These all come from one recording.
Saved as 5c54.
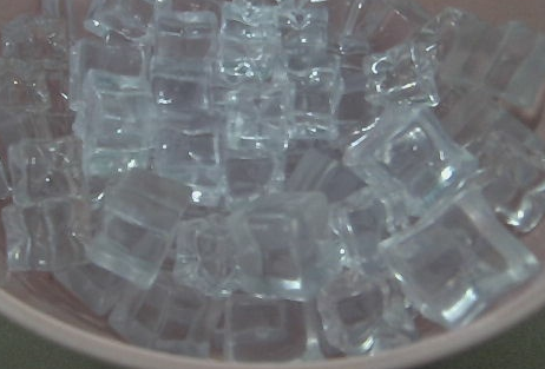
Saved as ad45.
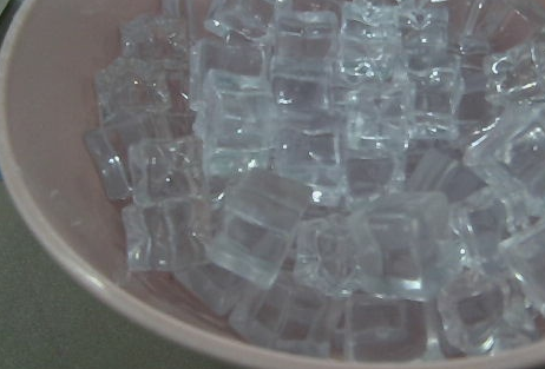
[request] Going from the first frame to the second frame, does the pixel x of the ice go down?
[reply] no
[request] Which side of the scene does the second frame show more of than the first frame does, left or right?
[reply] left
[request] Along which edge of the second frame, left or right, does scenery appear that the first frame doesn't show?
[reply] left
